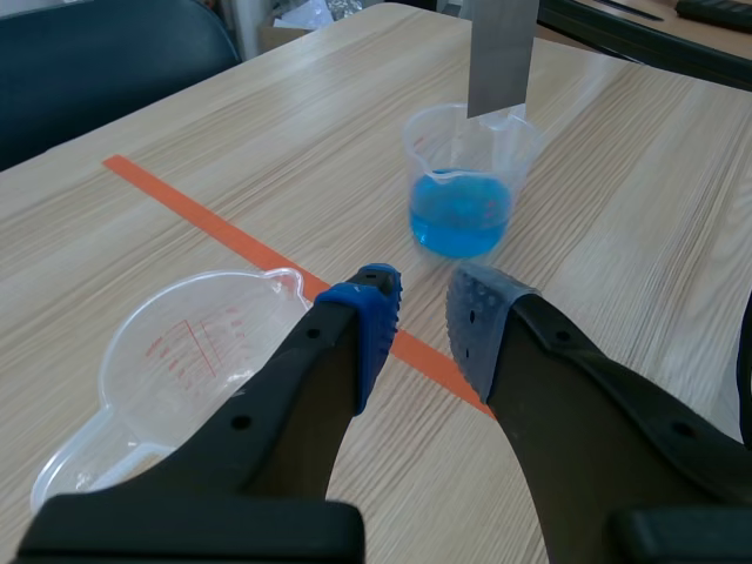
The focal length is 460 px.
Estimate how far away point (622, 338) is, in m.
0.311
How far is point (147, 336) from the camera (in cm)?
21.8
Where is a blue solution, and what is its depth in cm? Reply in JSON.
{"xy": [461, 214], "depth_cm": 31.9}
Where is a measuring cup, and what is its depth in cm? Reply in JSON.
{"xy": [192, 346], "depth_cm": 23.5}
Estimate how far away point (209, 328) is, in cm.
23.5
